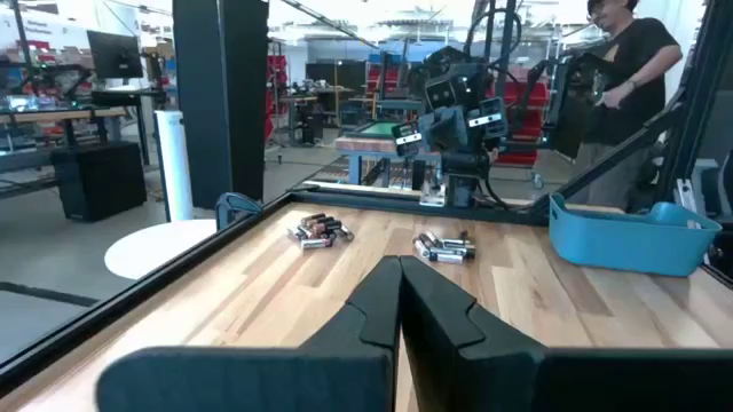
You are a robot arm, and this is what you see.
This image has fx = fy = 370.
In terms of distance to the camera, between point (315,219) and point (206,145) the larger belongs to point (206,145).
Seen from the camera, point (344,50) lies at a depth of 16.0 feet.
Between point (194,25) and point (108,111), the more distant from the lens is point (108,111).
The distance from the camera to point (359,165) comes out to 6.2 feet.
